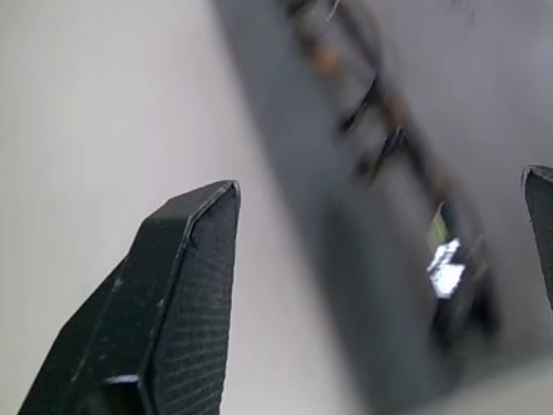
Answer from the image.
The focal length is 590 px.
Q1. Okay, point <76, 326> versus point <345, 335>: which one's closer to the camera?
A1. It looks like point <76, 326> is nearer.

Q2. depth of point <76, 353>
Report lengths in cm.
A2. That's 6.4 centimeters.

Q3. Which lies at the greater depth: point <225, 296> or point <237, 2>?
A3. Point <237, 2>.

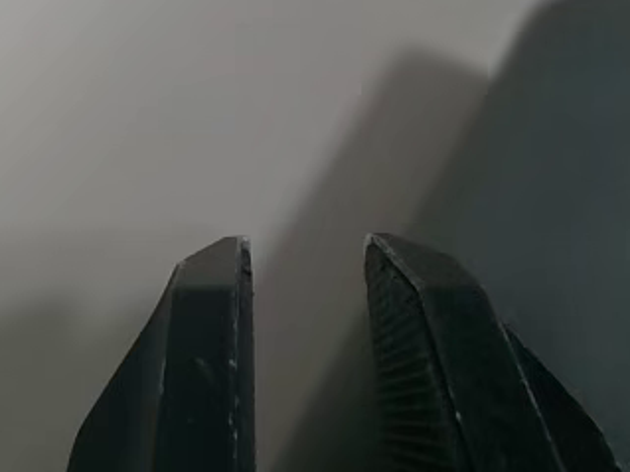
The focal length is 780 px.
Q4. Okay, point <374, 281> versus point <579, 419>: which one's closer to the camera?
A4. It looks like point <579, 419> is nearer.

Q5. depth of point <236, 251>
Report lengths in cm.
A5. That's 9.0 centimeters.

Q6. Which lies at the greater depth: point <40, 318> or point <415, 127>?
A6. Point <415, 127>.

